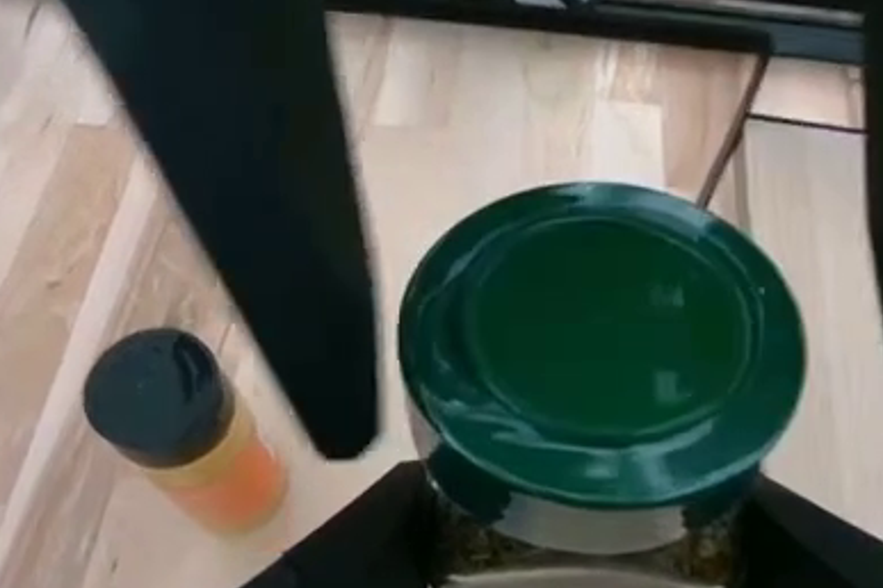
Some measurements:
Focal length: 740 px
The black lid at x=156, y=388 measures 4.3 centimetres across.
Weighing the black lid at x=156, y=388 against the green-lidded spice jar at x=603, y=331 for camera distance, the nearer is the green-lidded spice jar.
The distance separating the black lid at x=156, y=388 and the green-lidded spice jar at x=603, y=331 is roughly 21.2 centimetres.
